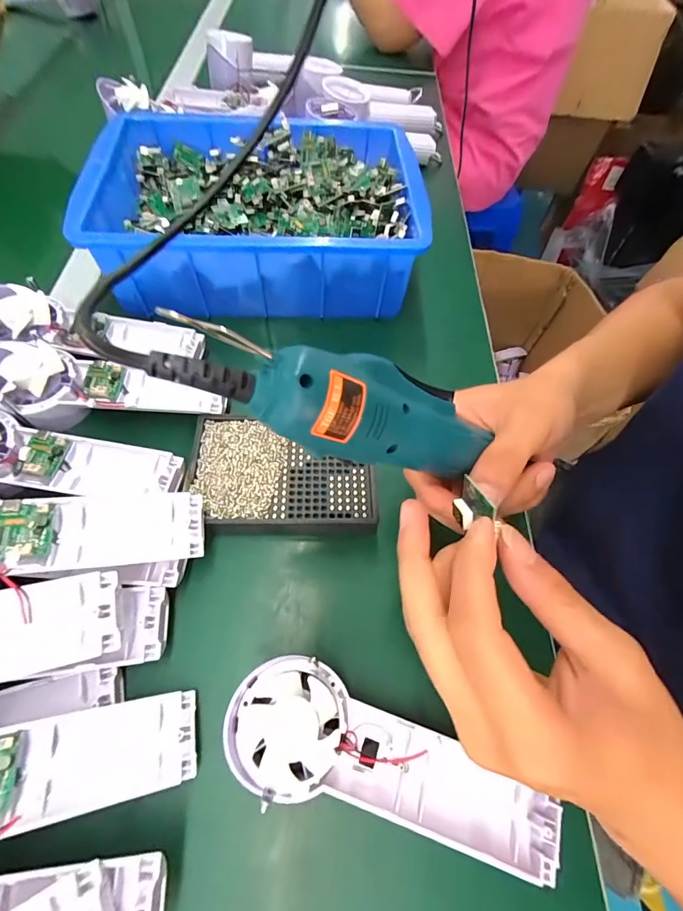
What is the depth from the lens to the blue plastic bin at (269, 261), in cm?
38.6
